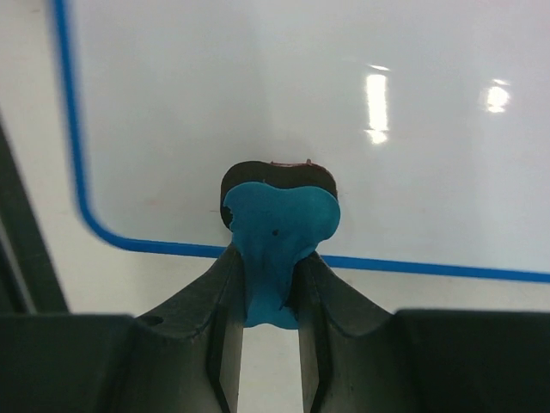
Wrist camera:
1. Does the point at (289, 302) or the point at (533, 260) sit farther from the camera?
point at (533, 260)
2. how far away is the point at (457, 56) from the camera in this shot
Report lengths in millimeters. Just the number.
253
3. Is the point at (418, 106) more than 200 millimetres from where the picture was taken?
yep
